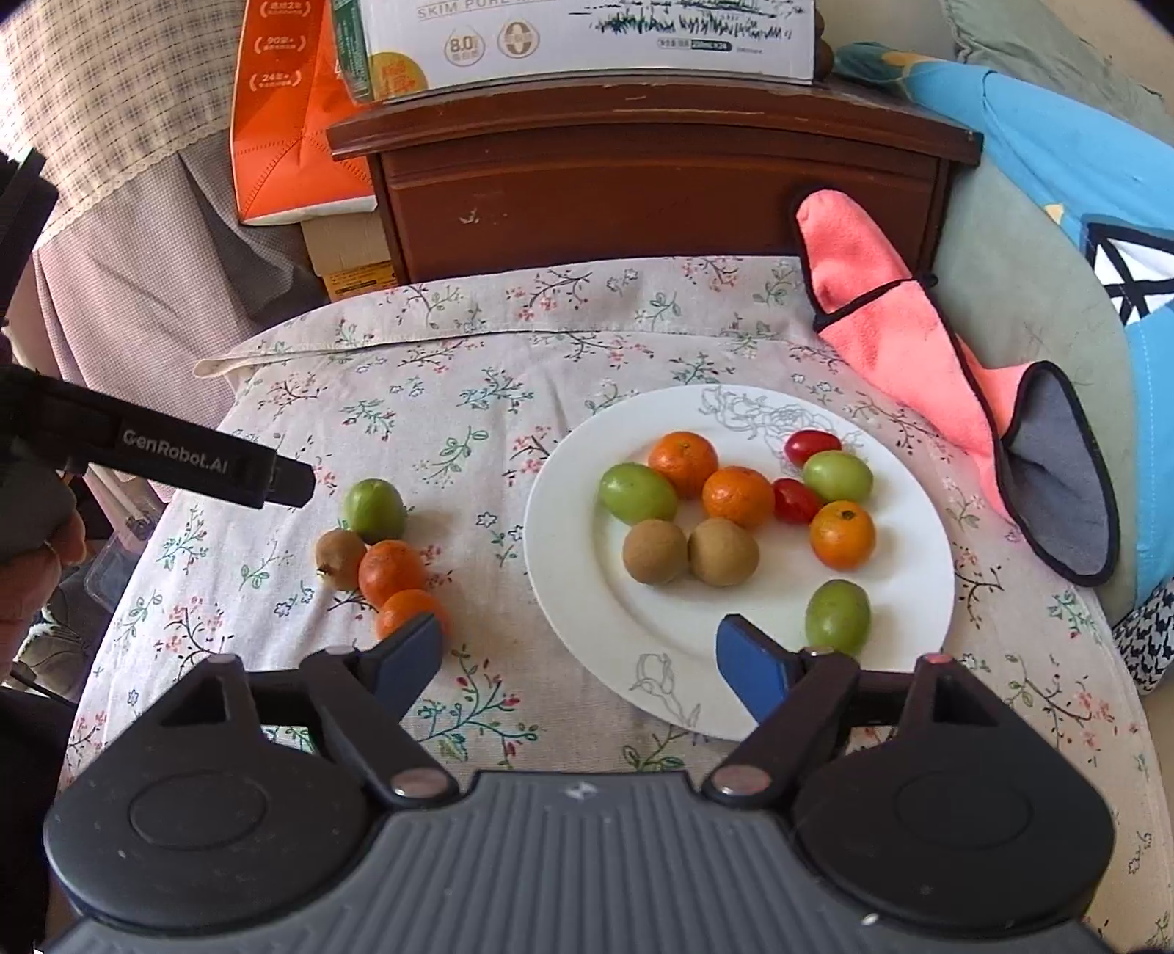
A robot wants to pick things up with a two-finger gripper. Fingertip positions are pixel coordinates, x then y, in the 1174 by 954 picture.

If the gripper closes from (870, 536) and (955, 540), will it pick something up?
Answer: No

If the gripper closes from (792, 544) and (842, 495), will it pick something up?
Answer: No

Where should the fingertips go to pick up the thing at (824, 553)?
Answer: [[787, 525], [886, 572]]

